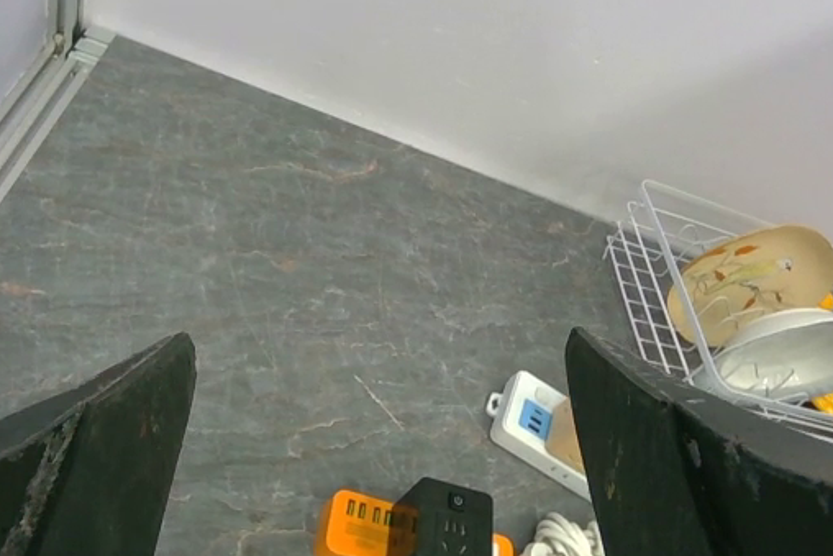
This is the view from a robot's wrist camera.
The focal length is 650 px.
Ignoring sideways offset, the black cube adapter seen at column 441, row 533 is ahead of the fingertips along the approach axis by 2.3 in.
Relative to the gripper, the black cube adapter seen at column 441, row 533 is on the right.
